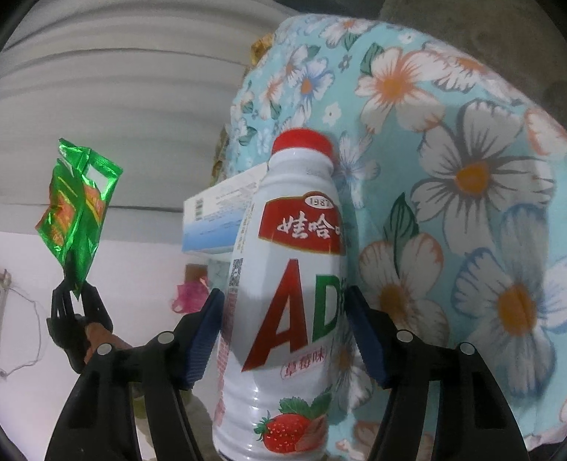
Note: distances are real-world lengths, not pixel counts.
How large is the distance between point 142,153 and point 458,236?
1.424 meters

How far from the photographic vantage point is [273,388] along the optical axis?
0.262 ft

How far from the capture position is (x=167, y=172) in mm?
1262

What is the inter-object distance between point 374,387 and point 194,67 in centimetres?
120.9

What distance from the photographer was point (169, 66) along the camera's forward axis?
2.513 ft

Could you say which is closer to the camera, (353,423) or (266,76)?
(353,423)

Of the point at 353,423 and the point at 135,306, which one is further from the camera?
the point at 135,306

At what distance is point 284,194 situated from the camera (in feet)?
0.354

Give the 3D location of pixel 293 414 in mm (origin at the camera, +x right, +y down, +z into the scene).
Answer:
(4, 79, 75)

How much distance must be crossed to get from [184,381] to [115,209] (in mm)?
1715

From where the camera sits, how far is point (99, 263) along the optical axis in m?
1.197

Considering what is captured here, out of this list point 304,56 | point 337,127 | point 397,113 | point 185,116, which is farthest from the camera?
point 185,116

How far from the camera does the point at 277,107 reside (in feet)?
0.756

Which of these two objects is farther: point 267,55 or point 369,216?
point 267,55

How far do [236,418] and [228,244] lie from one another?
0.157 metres

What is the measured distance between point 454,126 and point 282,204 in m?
0.089

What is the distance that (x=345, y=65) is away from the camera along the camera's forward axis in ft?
0.445

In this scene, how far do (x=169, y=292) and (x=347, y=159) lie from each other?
1601 mm

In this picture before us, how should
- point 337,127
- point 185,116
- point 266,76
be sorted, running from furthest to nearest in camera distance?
point 185,116 > point 266,76 > point 337,127

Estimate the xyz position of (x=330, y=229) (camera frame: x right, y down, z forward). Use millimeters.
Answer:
(21, 0, 104)

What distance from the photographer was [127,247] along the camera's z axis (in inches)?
51.48

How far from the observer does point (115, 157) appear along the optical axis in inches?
40.91

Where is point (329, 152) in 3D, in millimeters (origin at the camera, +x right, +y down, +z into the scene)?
(27, -47, 131)
